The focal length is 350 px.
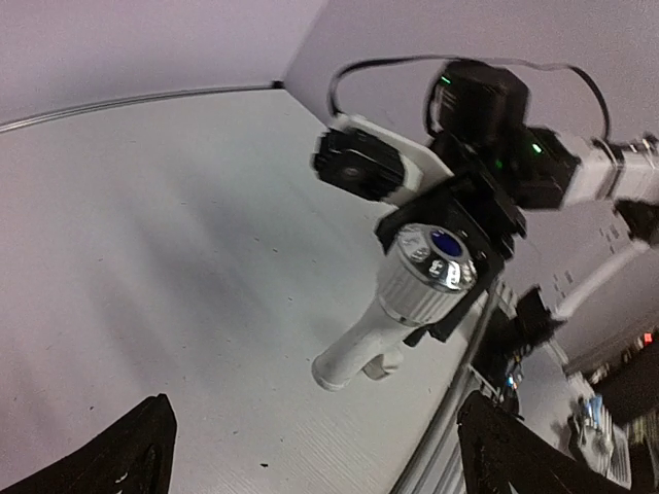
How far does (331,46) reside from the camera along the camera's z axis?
788 millimetres

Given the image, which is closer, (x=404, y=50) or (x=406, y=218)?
(x=406, y=218)

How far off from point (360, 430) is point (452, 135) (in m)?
0.339

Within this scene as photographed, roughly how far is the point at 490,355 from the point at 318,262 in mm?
358

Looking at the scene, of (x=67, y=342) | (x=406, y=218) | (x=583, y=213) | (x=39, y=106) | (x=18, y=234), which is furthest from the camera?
(x=583, y=213)

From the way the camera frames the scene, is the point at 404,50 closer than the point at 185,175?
No

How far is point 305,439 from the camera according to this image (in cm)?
34.0

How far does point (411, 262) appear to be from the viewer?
0.134m

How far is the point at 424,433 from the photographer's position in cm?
42.0

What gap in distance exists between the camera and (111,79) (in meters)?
0.496

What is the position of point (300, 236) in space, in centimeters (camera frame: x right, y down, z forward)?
(-3.2, -0.7, 53.7)

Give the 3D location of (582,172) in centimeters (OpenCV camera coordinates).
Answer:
(24.0, -6.3, 25.7)

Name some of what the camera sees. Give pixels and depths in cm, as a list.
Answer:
- knob (430,271): 13.1 cm

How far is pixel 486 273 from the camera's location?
0.207 m

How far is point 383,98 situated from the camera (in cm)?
75.6

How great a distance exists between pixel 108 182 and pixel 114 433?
434 mm

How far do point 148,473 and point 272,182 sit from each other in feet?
1.741

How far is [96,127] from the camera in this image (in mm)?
453
